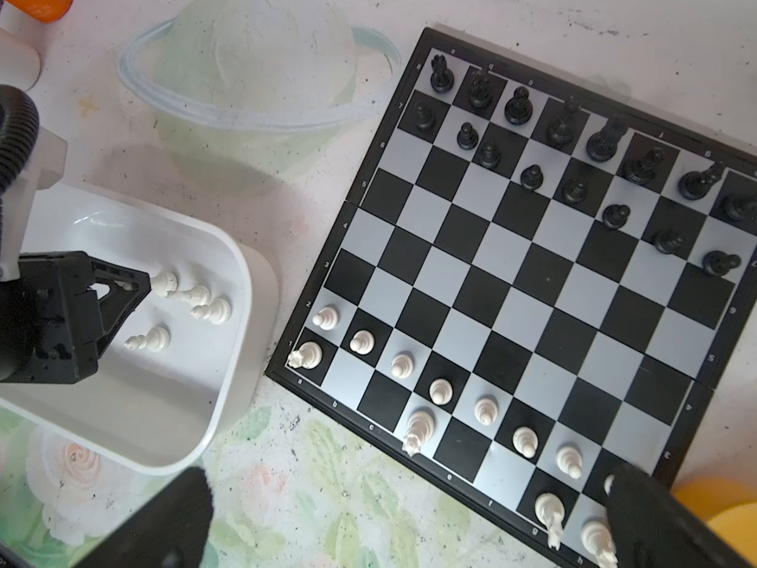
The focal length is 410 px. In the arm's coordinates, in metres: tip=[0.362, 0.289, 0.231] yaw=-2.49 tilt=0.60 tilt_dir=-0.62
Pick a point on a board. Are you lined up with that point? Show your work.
Board: pixel (537, 306)
Spot straight below the gripper: (463, 361)
Gap right in the picture ≈ 0.052 m
Gap up in the picture ≈ 0.037 m
Picture right, in the arm's axes = (cos(yaw), sin(yaw)) = (cos(-2.49), sin(-2.49)) = (-0.795, -0.606)
Picture up, in the arm's axes = (-sin(yaw), cos(yaw)) = (0.606, -0.795)
Move = gap right × picture right + gap up × picture up = 0.052 × (-0.795, -0.606) + 0.037 × (0.606, -0.795) = (-0.019, -0.061) m
New position = tip + move = (0.362, 0.289) + (-0.019, -0.061) = (0.343, 0.228) m
Distance to move = √((-0.019)² + (-0.061)²) = 0.064 m
Lined up (within 0.02 m)? 0.064 ≥ 0.02, so no
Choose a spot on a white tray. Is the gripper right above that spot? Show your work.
White tray: pixel (155, 405)
Spot straight below the gripper: (463, 361)
Gap right in the picture ≈ -0.260 m
Gap up in the picture ≈ -0.039 m
Picture right, in the arm's axes = (cos(yaw), sin(yaw)) = (cos(-2.49), sin(-2.49)) = (-0.795, -0.606)
Picture up, in the arm's axes = (-sin(yaw), cos(yaw)) = (0.606, -0.795)
Move = gap right × picture right + gap up × picture up = -0.260 × (-0.795, -0.606) + (-0.039) × (0.606, -0.795) = (0.183, 0.189) m
New position = tip + move = (0.362, 0.289) + (0.183, 0.189) = (0.545, 0.478) m
Distance to move = √(0.183² + 0.189²) = 0.263 m
Lined up (within 0.02 m)? 0.263 ≥ 0.02, so no
